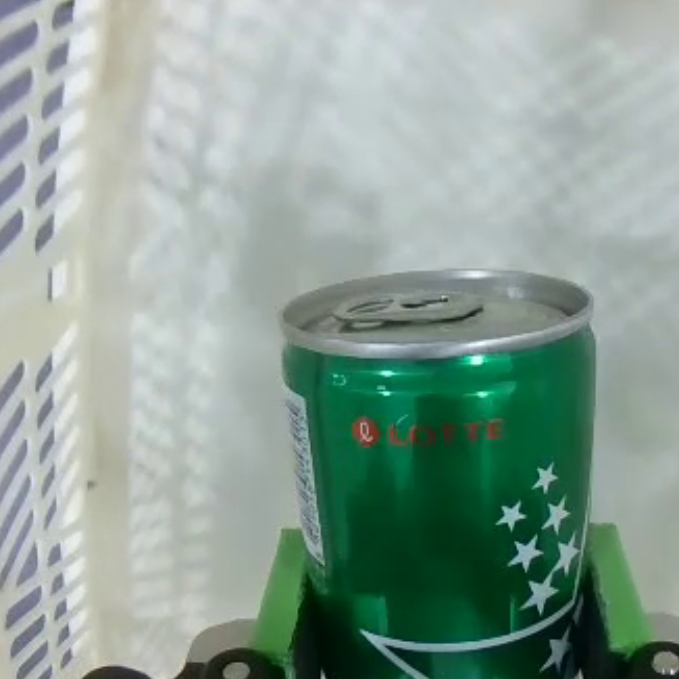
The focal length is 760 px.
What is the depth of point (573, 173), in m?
0.197
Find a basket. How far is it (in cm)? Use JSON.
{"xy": [84, 107], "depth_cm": 18.1}
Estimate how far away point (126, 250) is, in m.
0.210
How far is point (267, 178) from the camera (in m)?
0.202
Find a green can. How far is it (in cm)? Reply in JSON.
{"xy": [440, 388], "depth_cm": 10.4}
